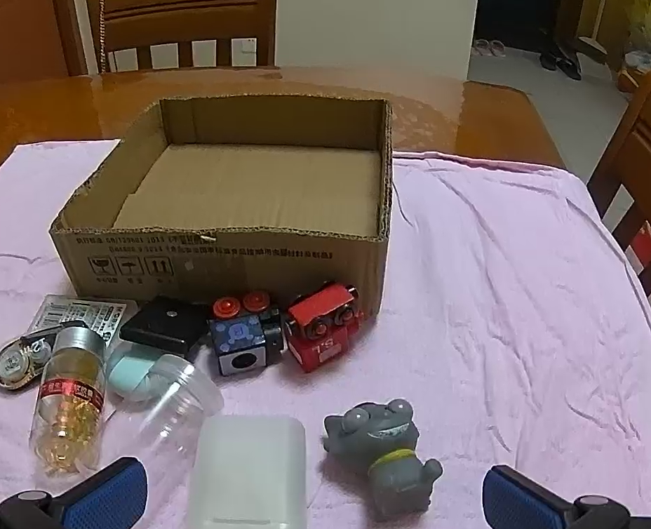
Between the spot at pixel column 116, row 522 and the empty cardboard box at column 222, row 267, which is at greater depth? Comparing the spot at pixel column 116, row 522 with the empty cardboard box at column 222, row 267, the object at greater depth is the empty cardboard box at column 222, row 267.
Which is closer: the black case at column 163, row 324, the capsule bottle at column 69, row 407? In this photo, of the black case at column 163, row 324 and the capsule bottle at column 69, row 407, the one closer to the camera is the capsule bottle.
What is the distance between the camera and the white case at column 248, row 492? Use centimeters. In this image, the depth of the white case at column 248, row 492 is roughly 24.9 cm.
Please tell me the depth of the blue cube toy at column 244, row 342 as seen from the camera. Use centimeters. Measured from the camera, the blue cube toy at column 244, row 342 is 34.3 cm away.
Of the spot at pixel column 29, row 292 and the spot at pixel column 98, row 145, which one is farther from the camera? From the camera's viewpoint, the farther of the spot at pixel column 98, row 145 and the spot at pixel column 29, row 292 is the spot at pixel column 98, row 145.
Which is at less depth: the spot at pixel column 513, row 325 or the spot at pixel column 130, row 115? Of the spot at pixel column 130, row 115 and the spot at pixel column 513, row 325, the one nearer the lens is the spot at pixel column 513, row 325.
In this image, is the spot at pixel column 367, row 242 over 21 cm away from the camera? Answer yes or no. yes
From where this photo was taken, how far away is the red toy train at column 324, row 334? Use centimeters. The distance from the camera to the red toy train at column 324, row 334 is 34.2 cm.
